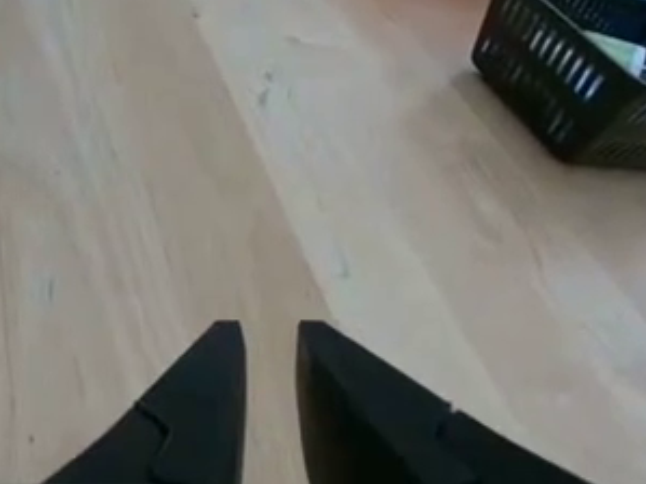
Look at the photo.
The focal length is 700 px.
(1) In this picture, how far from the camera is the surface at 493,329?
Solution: 242 mm
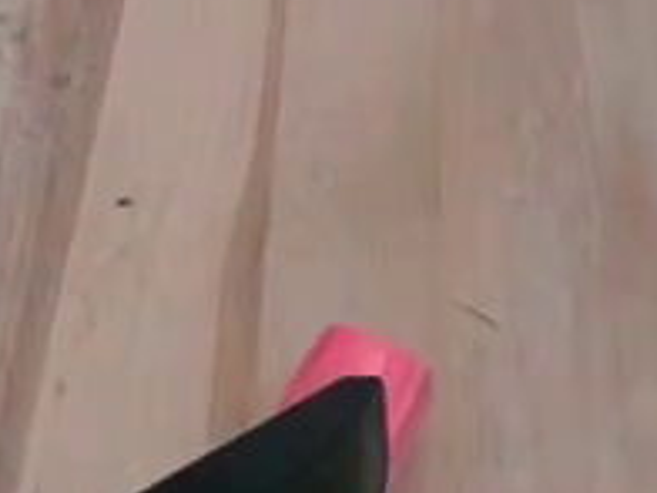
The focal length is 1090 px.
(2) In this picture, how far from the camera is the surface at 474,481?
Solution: 257 mm
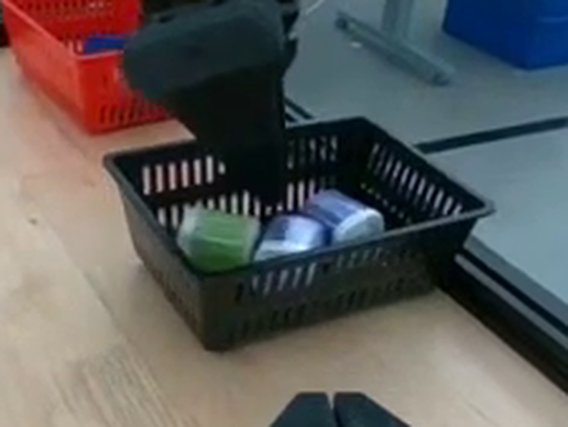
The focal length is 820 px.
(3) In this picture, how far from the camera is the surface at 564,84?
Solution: 2850 mm
